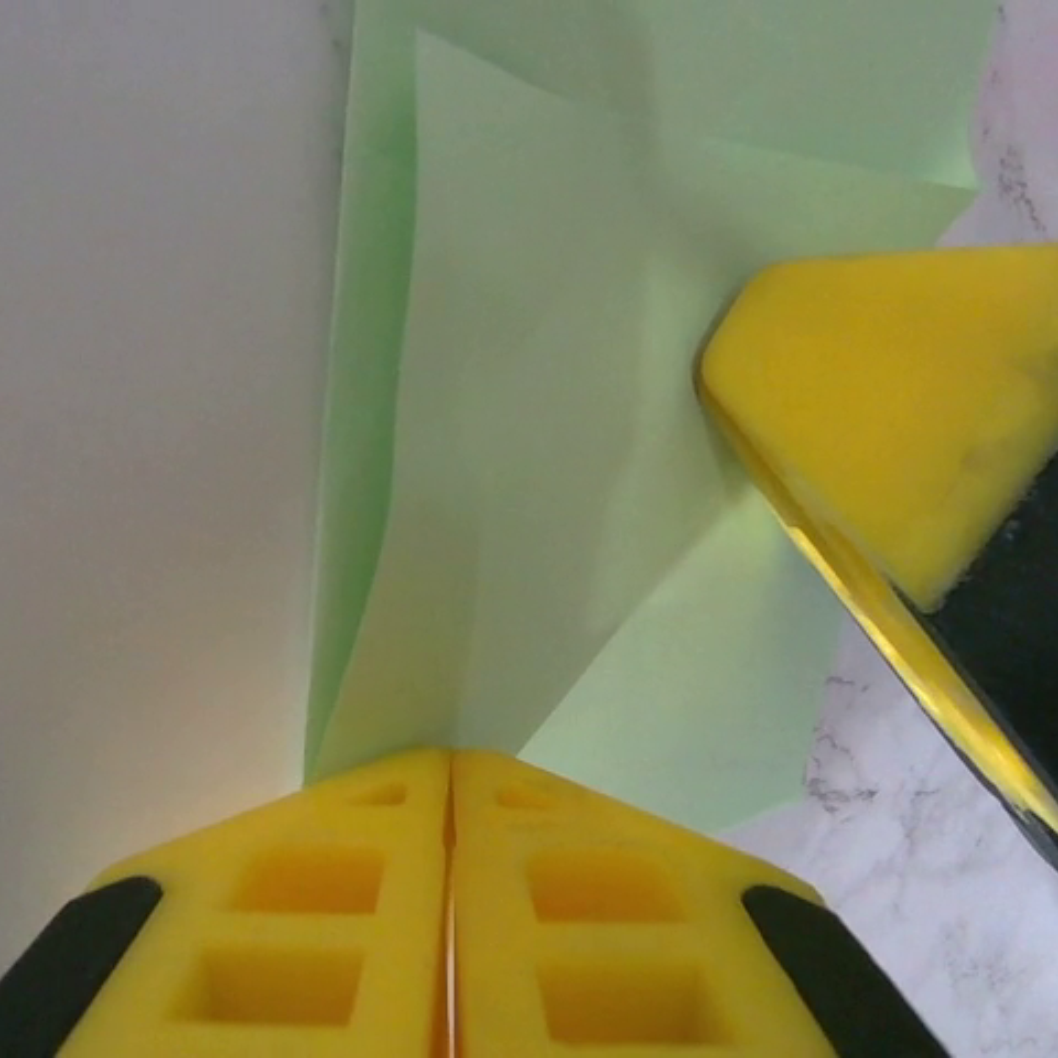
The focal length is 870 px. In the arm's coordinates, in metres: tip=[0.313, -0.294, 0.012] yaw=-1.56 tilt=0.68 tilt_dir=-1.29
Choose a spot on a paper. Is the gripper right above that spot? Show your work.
Paper: at (589, 232)
Going straight down, the gripper lands at: (444, 788)
Offset right in the image ≈ 0.017 m
Offset up in the image ≈ 0.059 m
Image right, in the arm's axes = (cos(yaw), sin(yaw)) = (cos(-1.56), sin(-1.56)) = (0.011, -1.000)
Image up, in the arm's axes = (-sin(yaw), cos(yaw)) = (1.000, 0.011)
Move = offset right × image right + offset up × image up = 0.017 × (0.011, -1.000) + 0.059 × (1.000, 0.011) = (0.059, -0.016) m
Goal = tip + move = (0.313, -0.294) + (0.059, -0.016) = (0.372, -0.310) m
Distance to move = √(0.059² + (-0.016)²) = 0.061 m
Lined up (within 0.02 m)? 0.061 ≥ 0.02, so no
